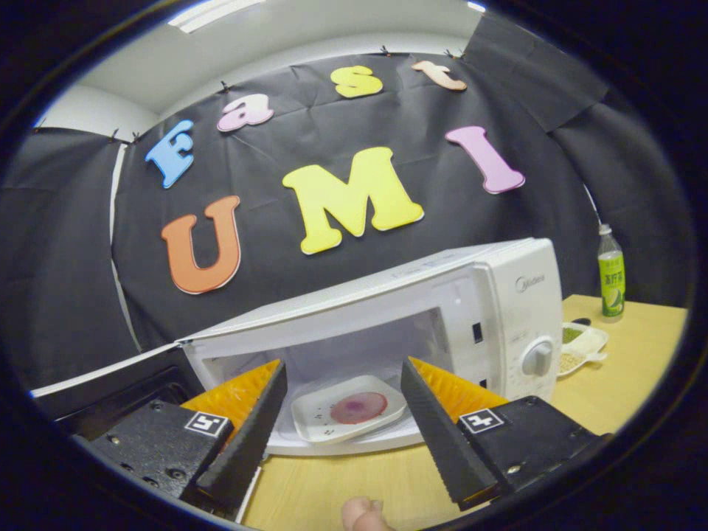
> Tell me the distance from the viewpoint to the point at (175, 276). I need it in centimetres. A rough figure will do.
46 centimetres
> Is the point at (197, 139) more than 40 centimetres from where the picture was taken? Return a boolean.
true
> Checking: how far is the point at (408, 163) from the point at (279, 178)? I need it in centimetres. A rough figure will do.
30 centimetres
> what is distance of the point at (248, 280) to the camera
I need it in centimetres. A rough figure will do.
48 centimetres
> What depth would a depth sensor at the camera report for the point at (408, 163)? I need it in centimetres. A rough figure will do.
49 centimetres
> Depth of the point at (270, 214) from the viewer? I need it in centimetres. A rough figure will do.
49 centimetres
